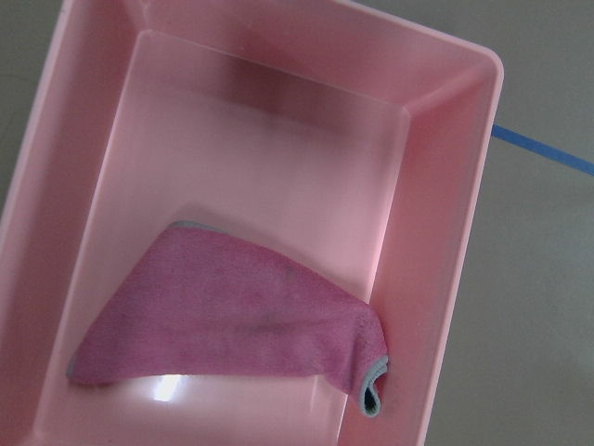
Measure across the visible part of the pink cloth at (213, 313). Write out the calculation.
True size ≈ 19.2 cm
Edges: (109, 302), (381, 332)
Size in the image = sqrt((381 - 109)^2 + (332 - 302)^2) = 274 px
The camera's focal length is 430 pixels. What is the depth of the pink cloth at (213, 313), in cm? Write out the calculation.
Distance from the camera = focal length * true size / size in the image = 430 * 19.2 / 274 = 30.1 cm
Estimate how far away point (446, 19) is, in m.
0.36
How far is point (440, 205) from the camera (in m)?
0.28
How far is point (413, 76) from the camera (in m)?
0.30
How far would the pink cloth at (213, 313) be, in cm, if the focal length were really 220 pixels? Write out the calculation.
Distance from the camera = focal length * true size / size in the image = 220 * 19.2 / 274 = 15.4 cm
